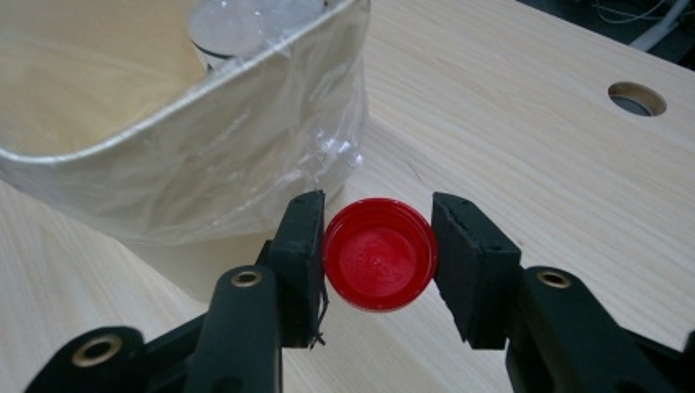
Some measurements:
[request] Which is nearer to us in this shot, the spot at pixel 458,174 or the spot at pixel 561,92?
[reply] The spot at pixel 458,174 is the nearer one.
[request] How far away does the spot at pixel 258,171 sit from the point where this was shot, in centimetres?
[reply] 15 cm.
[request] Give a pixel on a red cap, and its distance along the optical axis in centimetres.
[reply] 379,254, 9 cm
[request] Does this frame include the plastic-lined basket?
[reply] yes
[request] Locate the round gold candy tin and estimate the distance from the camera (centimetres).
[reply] The camera can't see the round gold candy tin from here.
